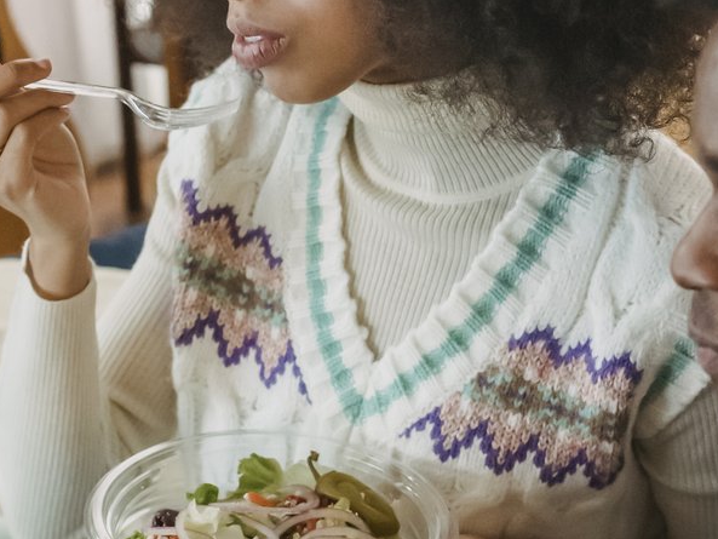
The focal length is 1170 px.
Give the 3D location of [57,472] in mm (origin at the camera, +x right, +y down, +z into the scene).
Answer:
(-254, 172, 1005)

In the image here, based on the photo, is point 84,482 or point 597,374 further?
point 84,482

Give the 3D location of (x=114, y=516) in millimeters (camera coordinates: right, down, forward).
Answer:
(-171, 173, 834)

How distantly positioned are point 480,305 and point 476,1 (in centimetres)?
23

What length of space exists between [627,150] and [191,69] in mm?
658

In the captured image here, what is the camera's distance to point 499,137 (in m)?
0.90

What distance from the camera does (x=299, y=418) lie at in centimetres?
97

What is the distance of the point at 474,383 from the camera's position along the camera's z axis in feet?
2.92

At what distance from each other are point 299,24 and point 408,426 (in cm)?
32

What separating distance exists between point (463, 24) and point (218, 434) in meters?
0.36

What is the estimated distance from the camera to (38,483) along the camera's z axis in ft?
3.28

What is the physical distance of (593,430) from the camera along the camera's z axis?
847 millimetres

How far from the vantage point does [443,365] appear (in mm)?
904

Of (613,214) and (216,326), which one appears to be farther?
(216,326)

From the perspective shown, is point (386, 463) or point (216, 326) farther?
point (216, 326)

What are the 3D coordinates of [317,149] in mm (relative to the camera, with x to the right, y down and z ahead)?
(-36, -105, 1026)

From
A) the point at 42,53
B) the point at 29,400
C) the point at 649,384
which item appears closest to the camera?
the point at 649,384

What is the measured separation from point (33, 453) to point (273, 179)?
12.1 inches

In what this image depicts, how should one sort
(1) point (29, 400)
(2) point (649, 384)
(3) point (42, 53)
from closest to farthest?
(2) point (649, 384), (1) point (29, 400), (3) point (42, 53)

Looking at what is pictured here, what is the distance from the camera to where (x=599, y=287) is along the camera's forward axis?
86 centimetres

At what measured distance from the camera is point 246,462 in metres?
0.84

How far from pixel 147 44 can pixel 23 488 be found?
1.82 m

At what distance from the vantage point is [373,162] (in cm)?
100
